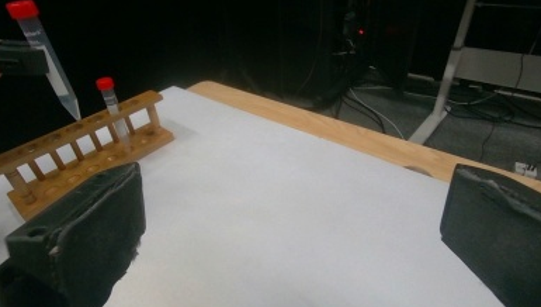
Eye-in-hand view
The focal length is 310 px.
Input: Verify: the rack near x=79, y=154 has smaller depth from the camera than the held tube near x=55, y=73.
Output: no
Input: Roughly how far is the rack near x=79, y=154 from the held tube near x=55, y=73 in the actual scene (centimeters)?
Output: Roughly 20.6 cm.
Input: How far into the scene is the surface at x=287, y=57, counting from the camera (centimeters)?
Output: Depth: 166.7 cm.
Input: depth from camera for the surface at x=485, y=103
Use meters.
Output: About 1.798 m from the camera.
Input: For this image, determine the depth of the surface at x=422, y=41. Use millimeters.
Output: Depth: 1963 mm.
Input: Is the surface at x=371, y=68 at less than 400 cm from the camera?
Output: yes
